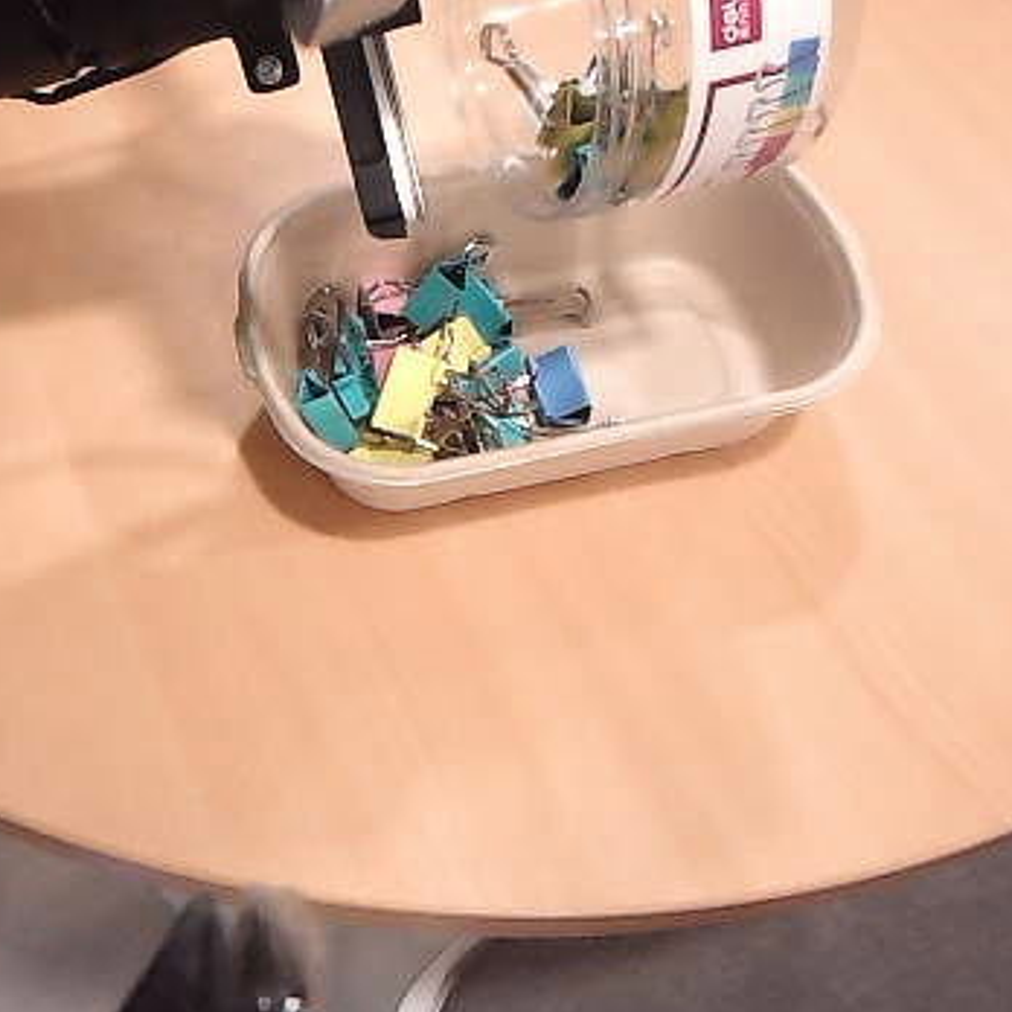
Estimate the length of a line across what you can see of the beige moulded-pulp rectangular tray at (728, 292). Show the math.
True span ≈ 18.8 cm
Edges: (240, 354), (876, 328)
Span in pixels = √((876 - 240)² + (354 - 328)²) = 637 px
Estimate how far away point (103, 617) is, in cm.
39.8
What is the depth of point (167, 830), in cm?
36.4
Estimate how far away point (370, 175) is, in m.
0.343
